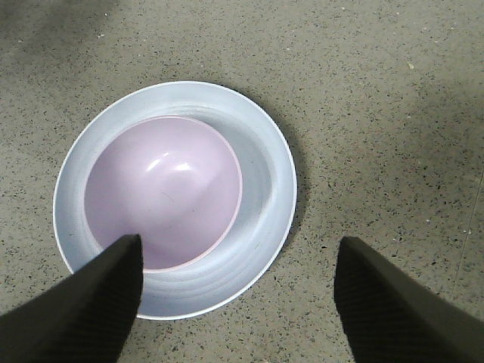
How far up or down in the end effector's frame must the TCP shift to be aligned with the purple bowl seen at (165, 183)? down: 6.8 centimeters
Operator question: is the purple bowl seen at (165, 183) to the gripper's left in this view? yep
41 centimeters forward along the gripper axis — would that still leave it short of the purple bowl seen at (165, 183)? nope
